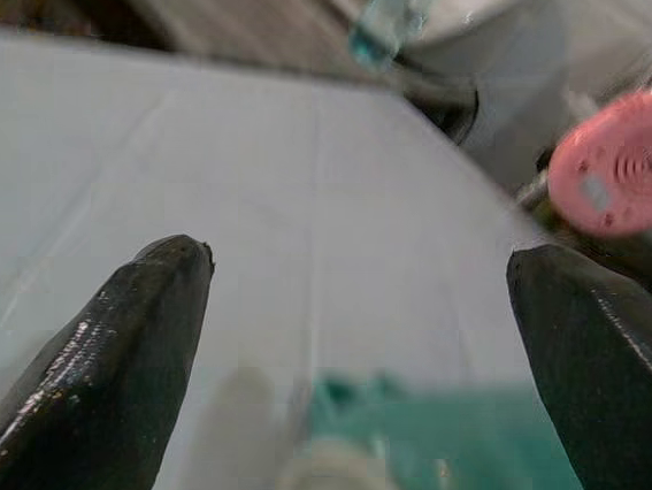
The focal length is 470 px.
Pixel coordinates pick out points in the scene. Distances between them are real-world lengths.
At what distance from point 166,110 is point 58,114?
0.214 feet

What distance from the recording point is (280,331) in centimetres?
19.9

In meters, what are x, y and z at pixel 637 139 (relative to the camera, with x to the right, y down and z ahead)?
(0.286, -0.097, 0.430)

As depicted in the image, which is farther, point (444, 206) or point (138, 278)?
point (444, 206)

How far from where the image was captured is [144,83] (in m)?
0.272

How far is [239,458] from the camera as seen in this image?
152 millimetres

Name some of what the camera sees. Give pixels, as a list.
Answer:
- mug (461, 444)

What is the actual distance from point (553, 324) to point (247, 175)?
8.22 inches

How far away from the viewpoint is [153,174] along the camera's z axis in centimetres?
22.1

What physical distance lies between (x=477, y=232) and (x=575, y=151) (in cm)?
13.5

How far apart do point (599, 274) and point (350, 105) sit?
405 mm

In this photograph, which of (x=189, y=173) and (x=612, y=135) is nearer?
(x=189, y=173)

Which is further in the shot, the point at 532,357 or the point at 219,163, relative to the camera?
the point at 219,163

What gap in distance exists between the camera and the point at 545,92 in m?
0.867

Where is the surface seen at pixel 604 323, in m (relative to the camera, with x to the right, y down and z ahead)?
(0.041, 0.012, 0.070)

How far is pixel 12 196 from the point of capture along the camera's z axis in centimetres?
16.7

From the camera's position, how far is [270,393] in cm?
17.6

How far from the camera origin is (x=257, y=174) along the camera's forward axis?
0.273m
